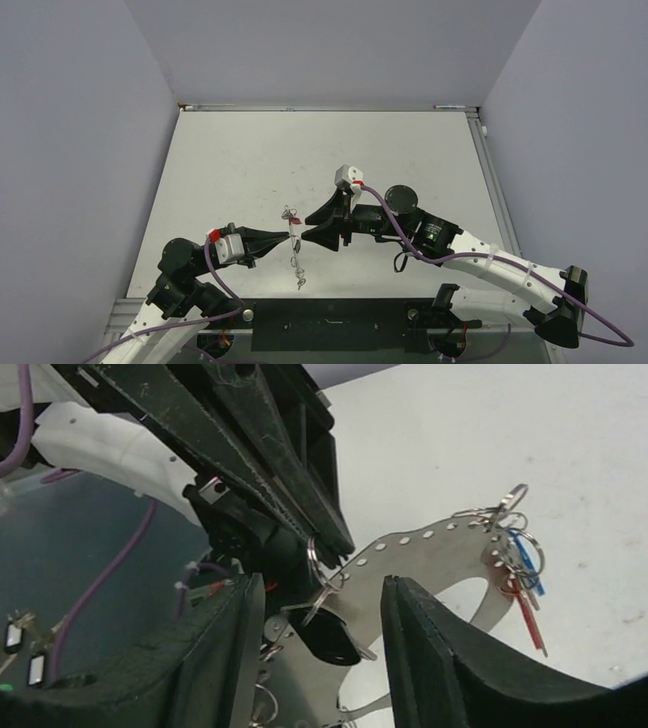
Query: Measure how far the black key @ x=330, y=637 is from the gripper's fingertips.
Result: approx. 7.6cm
